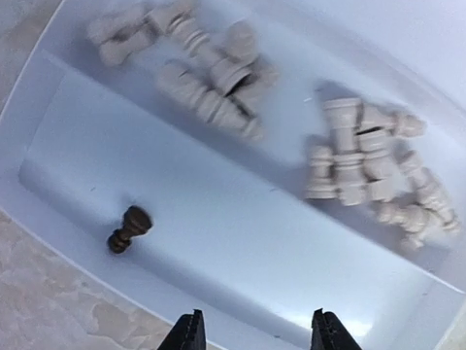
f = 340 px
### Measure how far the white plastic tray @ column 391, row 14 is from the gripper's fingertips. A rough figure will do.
183 millimeters.

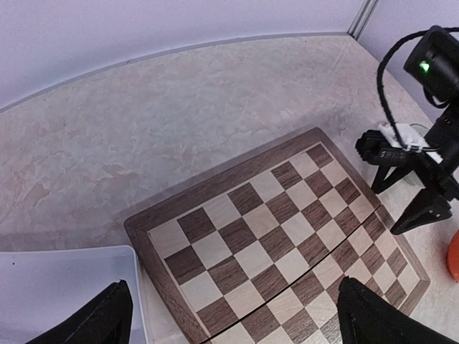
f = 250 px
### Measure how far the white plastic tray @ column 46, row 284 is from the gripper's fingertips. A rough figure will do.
247 millimeters.

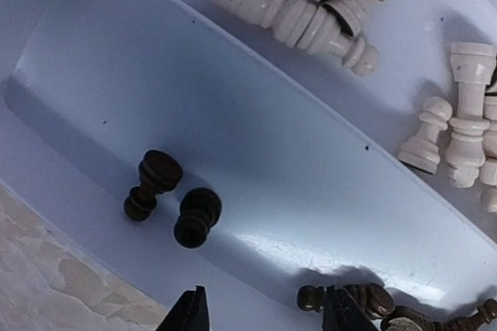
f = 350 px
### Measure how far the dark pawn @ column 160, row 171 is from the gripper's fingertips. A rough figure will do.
57 millimeters.

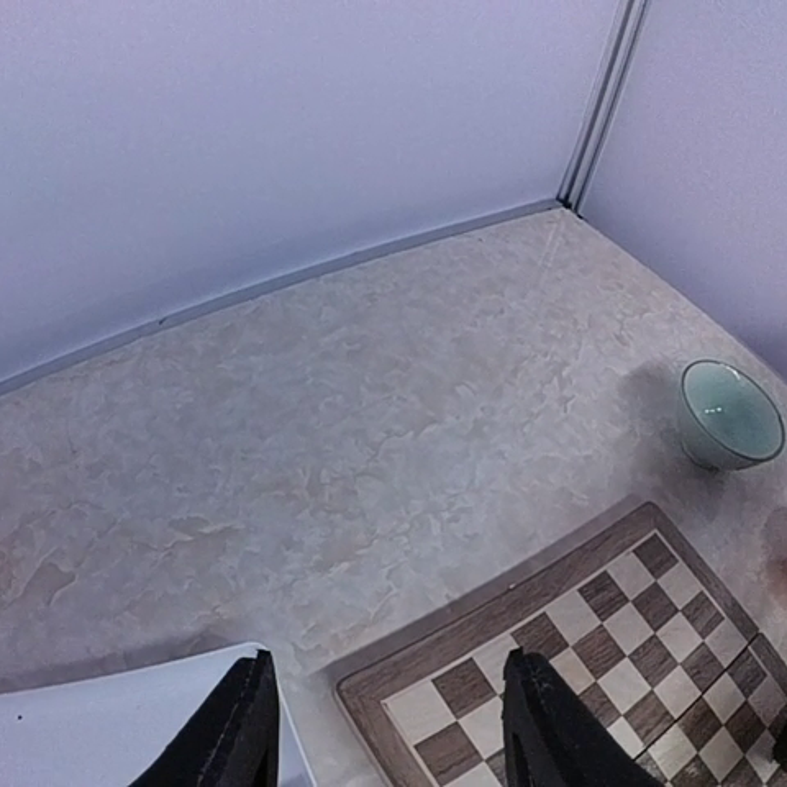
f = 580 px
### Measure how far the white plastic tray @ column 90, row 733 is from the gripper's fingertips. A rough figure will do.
298 millimeters.

